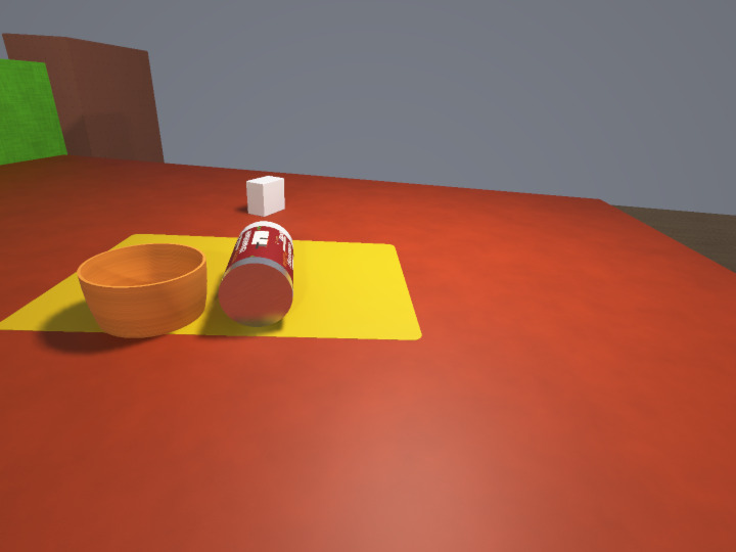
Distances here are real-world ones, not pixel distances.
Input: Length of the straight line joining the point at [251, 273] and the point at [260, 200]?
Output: 38.8 cm
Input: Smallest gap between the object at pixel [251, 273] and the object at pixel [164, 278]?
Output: 1.8 cm
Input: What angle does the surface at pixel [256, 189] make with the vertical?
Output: 0 deg
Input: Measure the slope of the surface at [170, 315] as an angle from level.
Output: 82 deg
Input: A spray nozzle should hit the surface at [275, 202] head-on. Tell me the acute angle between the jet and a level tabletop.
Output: 0 deg
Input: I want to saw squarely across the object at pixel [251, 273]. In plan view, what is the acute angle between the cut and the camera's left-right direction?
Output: 11 deg
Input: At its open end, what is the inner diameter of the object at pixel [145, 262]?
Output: 10.5 cm
